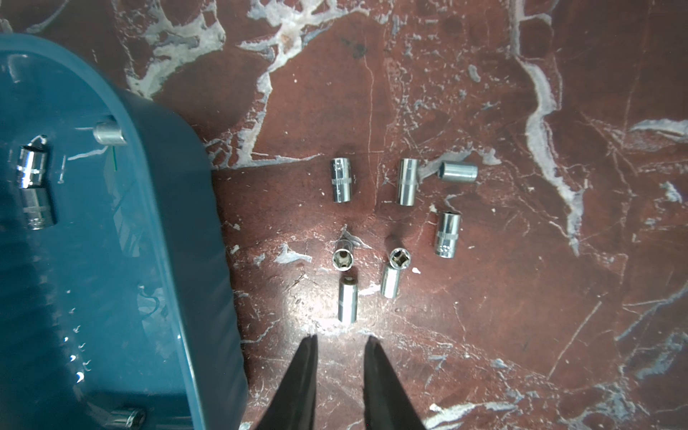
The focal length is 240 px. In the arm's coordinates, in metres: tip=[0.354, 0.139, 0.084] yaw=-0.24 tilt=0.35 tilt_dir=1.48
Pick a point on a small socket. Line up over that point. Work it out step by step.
Small socket: at (342, 257)
Where the gripper would land: (345, 283)
Error right in the image ~ -0.002 m
Error up in the image ~ 0.017 m
Image right, in the arm's axes = (cos(yaw), sin(yaw)) = (cos(-0.24), sin(-0.24)) = (0.971, -0.238)
Image up, in the arm's axes = (-sin(yaw), cos(yaw)) = (0.238, 0.971)
Move = error right * image right + error up * image up = -0.002 * (0.971, -0.238) + 0.017 * (0.238, 0.971) = (0.002, 0.017) m
Target = tip + move = (0.354, 0.139) + (0.002, 0.017) = (0.356, 0.156) m
Distance to move = sqrt(0.002**2 + 0.017**2) = 0.017 m
Lined up before the move (within 0.02 m)? 0.017 < 0.02, so yes
